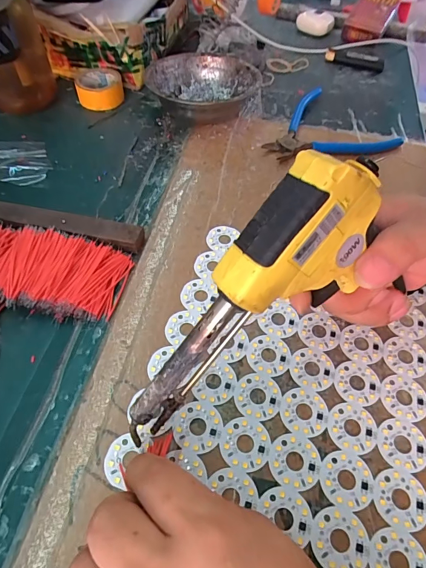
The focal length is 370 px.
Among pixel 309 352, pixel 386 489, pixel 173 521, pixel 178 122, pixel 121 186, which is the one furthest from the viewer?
pixel 178 122

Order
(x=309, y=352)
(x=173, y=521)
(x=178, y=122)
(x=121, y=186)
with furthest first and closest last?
1. (x=178, y=122)
2. (x=121, y=186)
3. (x=309, y=352)
4. (x=173, y=521)

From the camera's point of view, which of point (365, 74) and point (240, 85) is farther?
point (365, 74)

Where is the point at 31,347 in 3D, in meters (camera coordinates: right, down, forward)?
(-0.128, 0.045, 0.260)

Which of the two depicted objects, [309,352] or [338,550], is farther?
[309,352]

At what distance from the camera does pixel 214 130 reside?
0.412m

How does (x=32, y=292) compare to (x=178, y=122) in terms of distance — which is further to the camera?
(x=178, y=122)

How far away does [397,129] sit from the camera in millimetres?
434

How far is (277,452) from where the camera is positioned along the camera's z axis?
0.223 metres

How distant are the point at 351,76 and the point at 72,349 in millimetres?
500

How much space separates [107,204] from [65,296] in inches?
4.50

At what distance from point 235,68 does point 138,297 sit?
0.326 metres

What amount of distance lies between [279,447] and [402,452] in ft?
0.247

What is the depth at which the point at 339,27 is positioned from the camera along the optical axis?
22.87 inches

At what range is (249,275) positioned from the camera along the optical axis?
6.75 inches

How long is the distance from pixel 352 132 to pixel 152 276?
303mm

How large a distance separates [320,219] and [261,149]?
9.97 inches

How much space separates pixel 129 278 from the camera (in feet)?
0.975

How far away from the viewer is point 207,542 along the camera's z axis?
13.4cm

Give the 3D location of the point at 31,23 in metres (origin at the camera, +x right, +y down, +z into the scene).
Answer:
(-0.195, -0.279, 0.397)

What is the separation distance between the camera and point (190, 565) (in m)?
0.130

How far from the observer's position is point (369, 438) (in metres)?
0.229

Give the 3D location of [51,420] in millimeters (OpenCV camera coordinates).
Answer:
(-102, 86, 234)
